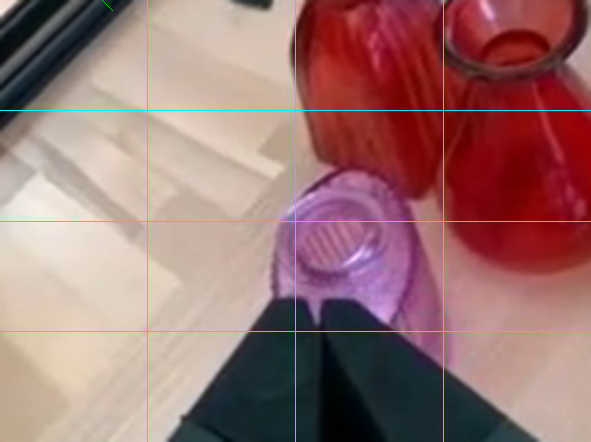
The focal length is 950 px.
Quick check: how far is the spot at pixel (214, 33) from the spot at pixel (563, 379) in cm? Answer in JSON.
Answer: {"estimate_cm": 42.6}
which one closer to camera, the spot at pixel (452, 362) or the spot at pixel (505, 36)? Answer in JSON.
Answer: {"estimate": "spot at pixel (505, 36)"}
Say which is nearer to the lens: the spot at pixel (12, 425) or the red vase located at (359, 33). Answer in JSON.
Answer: {"estimate": "red vase located at (359, 33)"}
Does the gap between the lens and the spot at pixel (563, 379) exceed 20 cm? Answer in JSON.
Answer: {"estimate": true}
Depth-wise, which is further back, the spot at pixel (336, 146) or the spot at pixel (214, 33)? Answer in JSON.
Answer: {"estimate": "spot at pixel (214, 33)"}
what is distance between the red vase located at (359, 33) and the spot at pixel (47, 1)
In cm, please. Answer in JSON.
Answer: {"estimate_cm": 47.2}
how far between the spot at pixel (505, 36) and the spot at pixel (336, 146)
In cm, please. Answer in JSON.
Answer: {"estimate_cm": 10.6}
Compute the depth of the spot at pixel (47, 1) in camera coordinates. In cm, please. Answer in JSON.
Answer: {"estimate_cm": 72.8}
